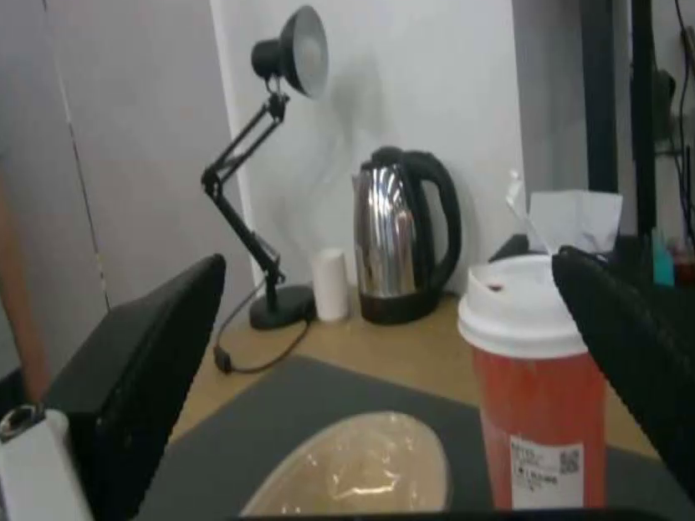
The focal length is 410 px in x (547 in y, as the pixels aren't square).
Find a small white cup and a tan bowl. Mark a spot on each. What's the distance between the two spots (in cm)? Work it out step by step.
Small white cup: pixel (332, 282), depth ≈ 77.2 cm
Tan bowl: pixel (355, 472), depth ≈ 36.7 cm
Difference in the image plane ≈ 9.5 cm
Depth difference = 77.2 - 36.7 = 40.5 cm
Straight-line distance = √(difference in the image plane² + depth difference²) = √(9.5² + 40.5²) = 41.6 cm
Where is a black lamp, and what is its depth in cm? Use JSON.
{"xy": [265, 59], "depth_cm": 73.5}
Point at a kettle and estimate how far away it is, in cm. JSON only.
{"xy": [405, 237], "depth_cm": 72.2}
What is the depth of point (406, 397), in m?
0.54
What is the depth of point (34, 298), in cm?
101.7
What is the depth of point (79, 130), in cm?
103.9
